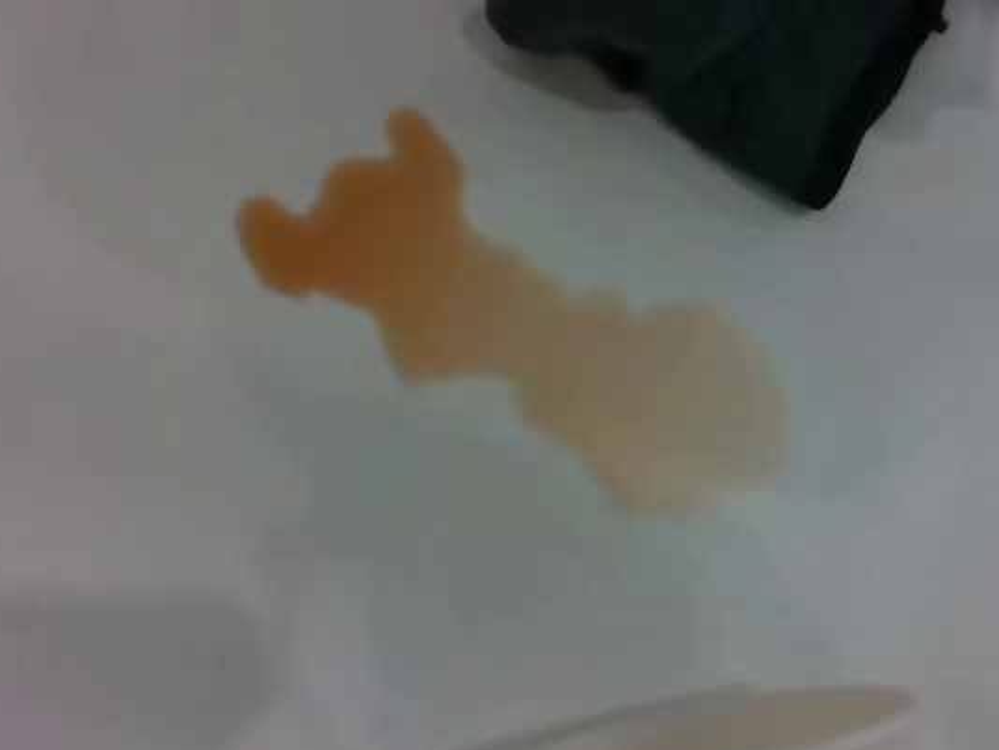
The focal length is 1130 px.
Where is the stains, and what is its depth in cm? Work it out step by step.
Location: (499, 347)
Edges: (324, 185), (756, 477)
Apparent size = sqrt((756 - 324)^2 + (477 - 185)^2) = 521 px
Real size: about 12.1 cm
Distance = focal length * real size / apparent size = 1130 * 12.1 / 521 = 26.2 cm
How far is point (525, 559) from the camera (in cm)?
24.8
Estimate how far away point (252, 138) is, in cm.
25.9
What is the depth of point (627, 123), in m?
0.288
